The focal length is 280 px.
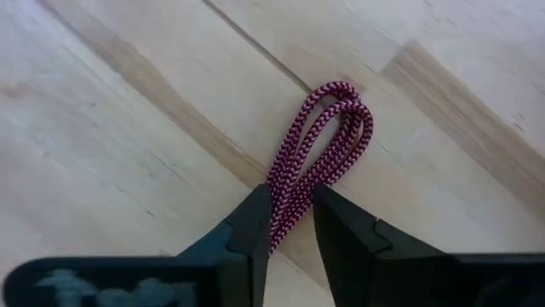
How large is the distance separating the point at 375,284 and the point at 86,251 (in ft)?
0.358

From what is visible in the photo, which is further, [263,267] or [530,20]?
[530,20]

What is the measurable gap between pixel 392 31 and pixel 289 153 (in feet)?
0.193

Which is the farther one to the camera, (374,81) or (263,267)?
(374,81)

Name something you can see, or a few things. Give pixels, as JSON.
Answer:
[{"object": "magenta braided USB cable", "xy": [328, 128]}]

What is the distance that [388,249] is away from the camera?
62 millimetres

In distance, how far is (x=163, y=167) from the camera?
0.107m

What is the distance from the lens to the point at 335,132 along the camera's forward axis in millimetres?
103

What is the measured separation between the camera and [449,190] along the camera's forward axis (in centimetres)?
10.6

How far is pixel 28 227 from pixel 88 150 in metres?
0.040

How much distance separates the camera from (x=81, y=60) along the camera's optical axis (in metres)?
0.104

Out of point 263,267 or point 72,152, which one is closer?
point 263,267

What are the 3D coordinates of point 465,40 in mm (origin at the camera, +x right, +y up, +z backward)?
(72, 41, -101)

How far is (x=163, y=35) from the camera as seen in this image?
0.336 feet

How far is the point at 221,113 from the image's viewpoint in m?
0.105

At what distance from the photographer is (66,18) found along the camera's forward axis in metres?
0.102

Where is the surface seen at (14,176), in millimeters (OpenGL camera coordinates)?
(-101, -10, -108)
